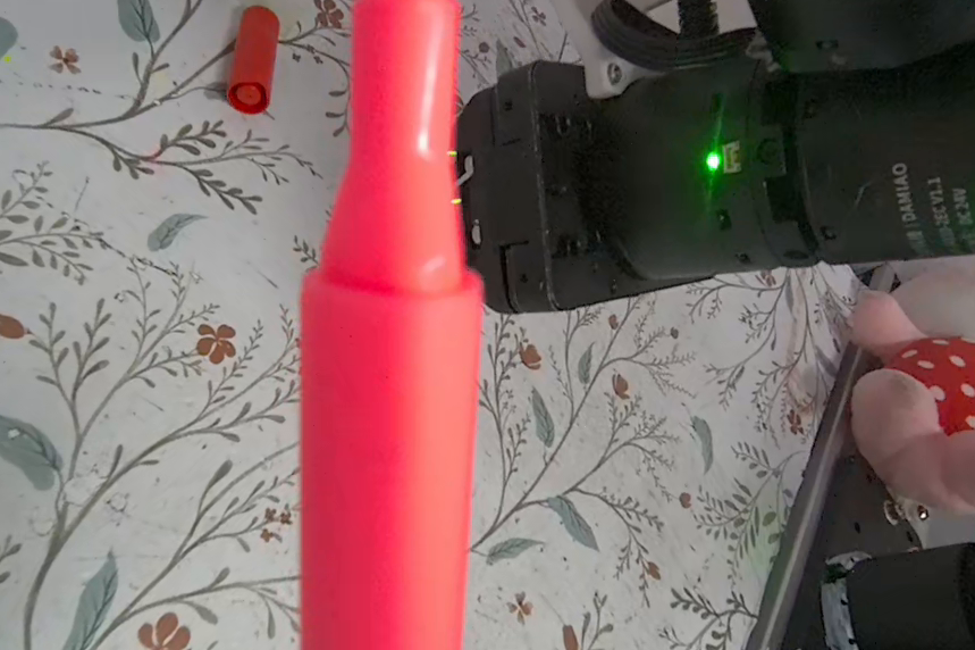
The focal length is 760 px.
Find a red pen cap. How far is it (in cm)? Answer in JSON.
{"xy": [259, 23], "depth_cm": 29.3}
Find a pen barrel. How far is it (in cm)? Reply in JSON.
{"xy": [388, 349], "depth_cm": 5.9}
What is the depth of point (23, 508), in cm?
20.4
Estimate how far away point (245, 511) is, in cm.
23.7
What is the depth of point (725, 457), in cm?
38.5
